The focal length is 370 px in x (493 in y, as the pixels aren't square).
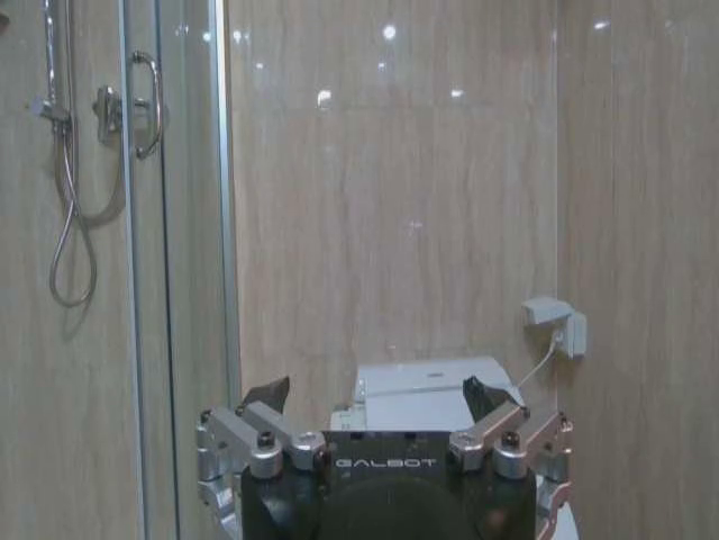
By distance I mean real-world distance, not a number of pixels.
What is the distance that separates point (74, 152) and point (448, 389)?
1269mm

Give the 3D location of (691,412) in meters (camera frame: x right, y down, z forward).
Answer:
(0.702, 0.216, 0.765)

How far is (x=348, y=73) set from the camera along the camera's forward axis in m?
1.212

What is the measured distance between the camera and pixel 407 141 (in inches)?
47.87

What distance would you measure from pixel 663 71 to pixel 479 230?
553mm

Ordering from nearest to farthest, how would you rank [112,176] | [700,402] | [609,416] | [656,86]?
[700,402], [656,86], [609,416], [112,176]

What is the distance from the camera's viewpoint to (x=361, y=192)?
121.9cm

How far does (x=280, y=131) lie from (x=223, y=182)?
0.744 ft

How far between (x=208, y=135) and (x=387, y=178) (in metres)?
0.578

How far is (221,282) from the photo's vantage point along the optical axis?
3.844ft

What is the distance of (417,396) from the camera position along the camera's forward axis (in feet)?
2.995

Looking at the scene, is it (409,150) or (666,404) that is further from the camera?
(409,150)

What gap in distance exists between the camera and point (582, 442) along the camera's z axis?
1.122 meters

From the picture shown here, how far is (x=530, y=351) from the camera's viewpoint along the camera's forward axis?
124.8cm

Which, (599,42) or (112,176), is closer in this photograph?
(599,42)

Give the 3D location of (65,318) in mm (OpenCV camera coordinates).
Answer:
(-966, 106, 1202)

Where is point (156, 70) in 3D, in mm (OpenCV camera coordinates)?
(-425, -322, 764)

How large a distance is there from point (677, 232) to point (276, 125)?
111.1 centimetres

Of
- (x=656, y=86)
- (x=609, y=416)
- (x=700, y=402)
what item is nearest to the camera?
(x=700, y=402)

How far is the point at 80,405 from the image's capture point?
1.208m

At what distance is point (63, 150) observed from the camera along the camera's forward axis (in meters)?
1.151

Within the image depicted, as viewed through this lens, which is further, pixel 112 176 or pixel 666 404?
pixel 112 176

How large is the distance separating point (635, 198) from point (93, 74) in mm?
1609
